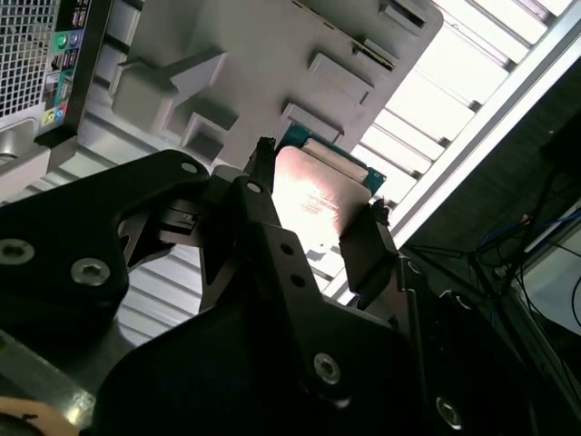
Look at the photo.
The z-distance from the camera to the grey plastic tray near [272, 54] is 307 millimetres.
When the surface at [537, 338] and the surface at [239, 320] are compared by distance to the camera, the closer is the surface at [239, 320].
Of the surface at [490, 117] and the cpu near [320, 193], the more remote from the camera is the surface at [490, 117].
Seen from the camera, of the surface at [310, 277] and the surface at [113, 363] the further one is the surface at [310, 277].
Along the camera's viewing axis, the surface at [269, 202] is 106 millimetres out.
From the lens, the surface at [398, 252] is about 129 millimetres away.
